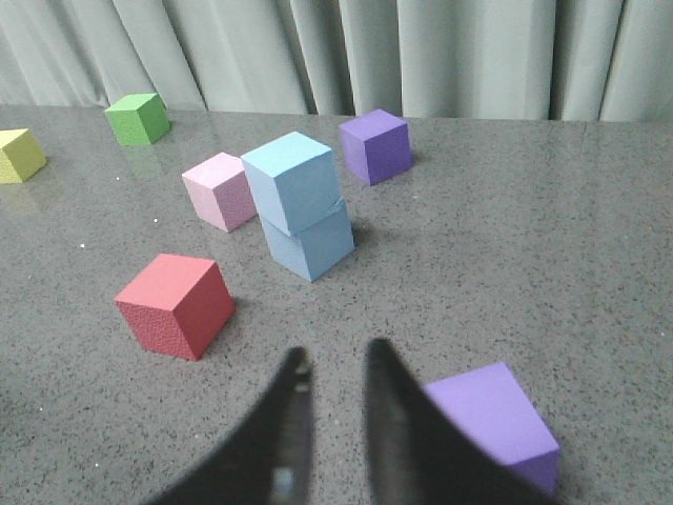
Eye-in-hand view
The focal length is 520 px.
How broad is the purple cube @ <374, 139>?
83 millimeters

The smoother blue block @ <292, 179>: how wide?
82 millimeters

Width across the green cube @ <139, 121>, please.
84 millimeters

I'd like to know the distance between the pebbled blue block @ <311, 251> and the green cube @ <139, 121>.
467 millimeters

